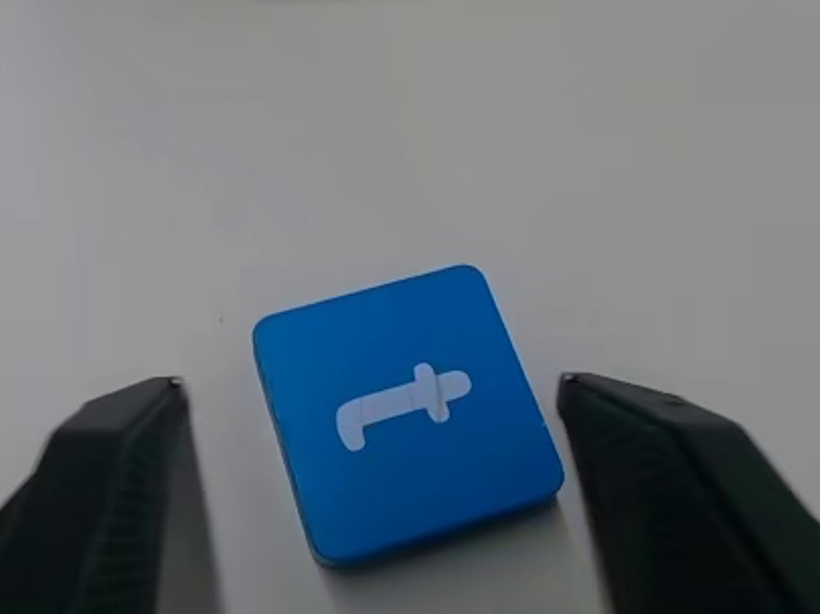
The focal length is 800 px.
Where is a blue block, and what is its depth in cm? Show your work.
Location: (412, 428)
Endpoints: (369, 289), (444, 533)
Size in the image = √((444 - 369)² + (533 - 289)²) = 255 px
Real size ≈ 3.2 cm
Depth = focal length × real size / size in the image = 800 × 3.2 / 255 = 10.0 cm
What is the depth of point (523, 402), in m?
0.098
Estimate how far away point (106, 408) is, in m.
0.092
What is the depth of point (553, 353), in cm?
10.8
